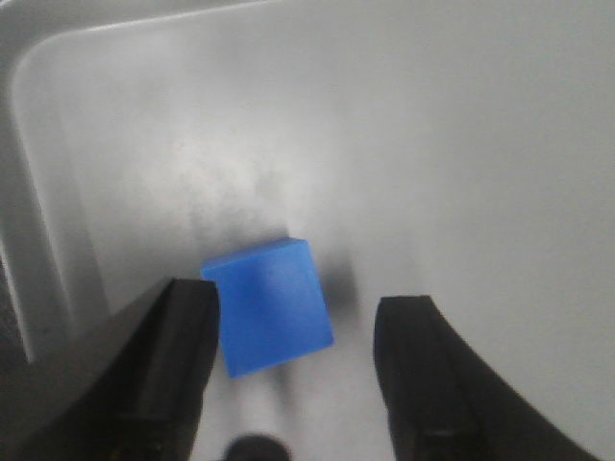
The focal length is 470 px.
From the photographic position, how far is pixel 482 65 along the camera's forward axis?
21.5 centimetres

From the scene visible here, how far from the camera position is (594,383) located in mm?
221

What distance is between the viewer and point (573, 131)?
229 mm

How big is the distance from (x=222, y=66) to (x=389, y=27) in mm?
74

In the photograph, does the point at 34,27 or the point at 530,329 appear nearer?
the point at 34,27

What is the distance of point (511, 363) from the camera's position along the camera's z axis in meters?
0.217

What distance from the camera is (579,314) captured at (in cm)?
22.6

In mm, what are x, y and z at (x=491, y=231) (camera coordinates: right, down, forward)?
(87, 11, 217)

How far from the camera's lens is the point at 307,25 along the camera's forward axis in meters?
0.191

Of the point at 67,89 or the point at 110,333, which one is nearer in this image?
the point at 110,333

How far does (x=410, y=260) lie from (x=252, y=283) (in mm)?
86

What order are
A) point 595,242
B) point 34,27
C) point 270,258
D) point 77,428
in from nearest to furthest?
point 77,428 → point 270,258 → point 34,27 → point 595,242

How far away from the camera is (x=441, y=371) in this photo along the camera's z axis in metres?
0.087

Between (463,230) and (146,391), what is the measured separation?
166 mm

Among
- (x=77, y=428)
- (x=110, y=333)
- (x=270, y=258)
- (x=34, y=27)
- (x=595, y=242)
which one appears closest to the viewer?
(x=77, y=428)

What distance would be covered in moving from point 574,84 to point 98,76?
8.38 inches

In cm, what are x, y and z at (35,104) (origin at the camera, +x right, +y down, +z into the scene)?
(-9.8, -3.9, 17.8)

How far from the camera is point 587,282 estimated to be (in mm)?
229

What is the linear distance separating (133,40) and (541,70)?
7.12 inches

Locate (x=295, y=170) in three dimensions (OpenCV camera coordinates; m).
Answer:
(-0.001, -0.015, 0.190)

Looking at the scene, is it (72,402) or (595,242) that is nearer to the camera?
(72,402)

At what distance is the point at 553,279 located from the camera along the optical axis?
0.740ft

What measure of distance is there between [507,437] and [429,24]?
0.181 meters
